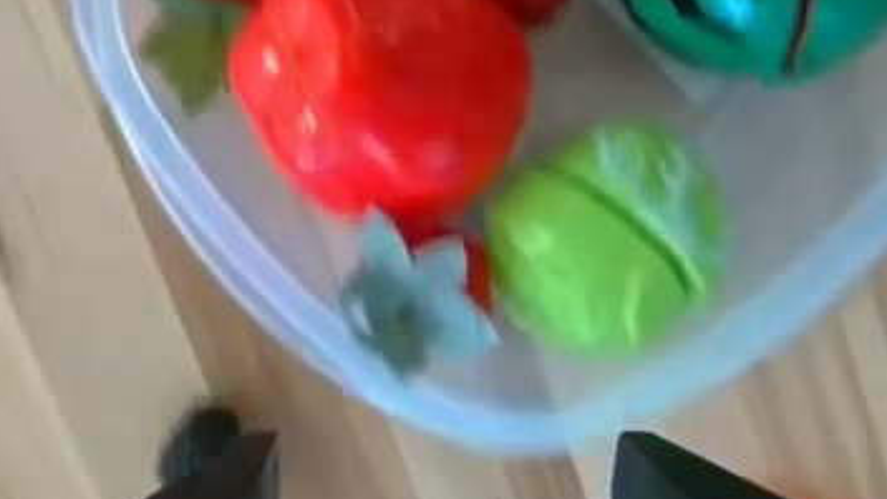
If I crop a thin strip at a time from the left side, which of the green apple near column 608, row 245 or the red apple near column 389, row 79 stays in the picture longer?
the green apple
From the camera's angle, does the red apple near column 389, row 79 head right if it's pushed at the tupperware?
yes
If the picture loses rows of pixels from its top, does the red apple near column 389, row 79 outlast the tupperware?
no
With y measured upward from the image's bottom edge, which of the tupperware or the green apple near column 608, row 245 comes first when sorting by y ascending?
the tupperware
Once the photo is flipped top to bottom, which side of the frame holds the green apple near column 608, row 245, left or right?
right
